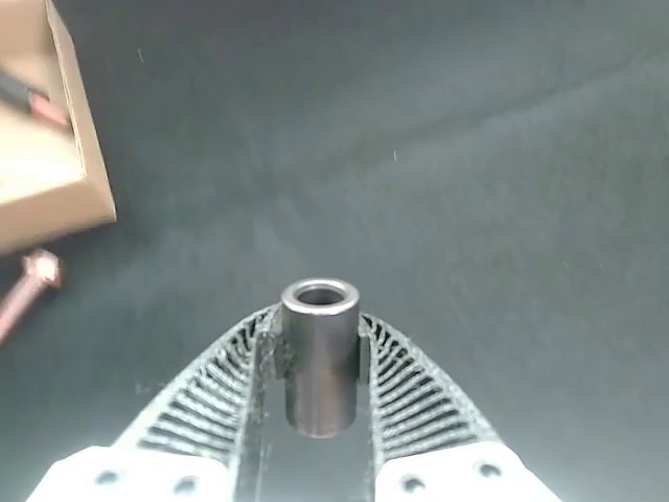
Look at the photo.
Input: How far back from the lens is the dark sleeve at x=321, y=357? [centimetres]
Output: 11.4
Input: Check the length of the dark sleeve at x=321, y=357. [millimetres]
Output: 41
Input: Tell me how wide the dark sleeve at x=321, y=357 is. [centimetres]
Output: 2.1
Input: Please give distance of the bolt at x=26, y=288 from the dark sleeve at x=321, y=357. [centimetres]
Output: 21.0
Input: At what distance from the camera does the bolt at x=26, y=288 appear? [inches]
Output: 9.9
